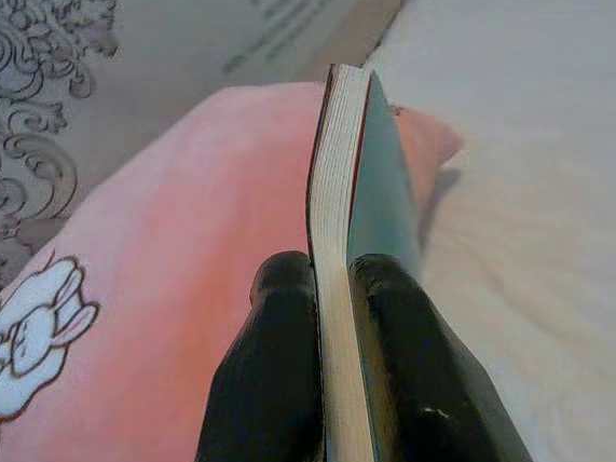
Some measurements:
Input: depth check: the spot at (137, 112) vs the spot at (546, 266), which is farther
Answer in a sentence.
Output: The spot at (137, 112) is more distant.
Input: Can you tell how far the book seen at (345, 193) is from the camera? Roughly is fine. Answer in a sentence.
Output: It's 104 mm away.
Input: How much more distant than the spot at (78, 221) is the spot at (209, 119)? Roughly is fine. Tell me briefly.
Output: Approximately 45 mm.
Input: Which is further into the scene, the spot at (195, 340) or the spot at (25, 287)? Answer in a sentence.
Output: I think the spot at (25, 287).
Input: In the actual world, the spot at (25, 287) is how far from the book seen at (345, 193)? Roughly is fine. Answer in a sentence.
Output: They're about 210 mm apart.
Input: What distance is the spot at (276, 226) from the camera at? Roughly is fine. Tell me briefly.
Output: Looks like 222 mm.
